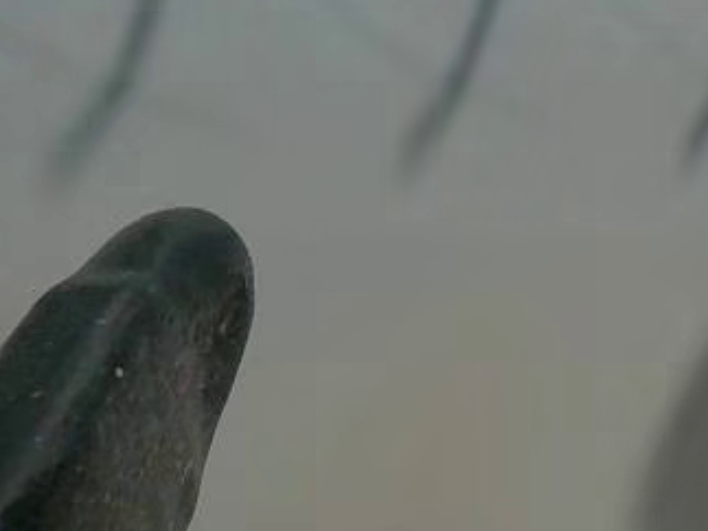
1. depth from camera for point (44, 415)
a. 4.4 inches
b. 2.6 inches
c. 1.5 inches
b.
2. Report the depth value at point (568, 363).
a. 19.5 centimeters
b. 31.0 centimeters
a.
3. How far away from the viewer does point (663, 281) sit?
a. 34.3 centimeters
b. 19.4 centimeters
b.
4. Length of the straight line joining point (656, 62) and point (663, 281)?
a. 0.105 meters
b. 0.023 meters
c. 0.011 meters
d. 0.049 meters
d.
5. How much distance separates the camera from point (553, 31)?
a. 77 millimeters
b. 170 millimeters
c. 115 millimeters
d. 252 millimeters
b.
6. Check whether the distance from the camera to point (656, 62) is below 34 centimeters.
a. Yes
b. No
a.
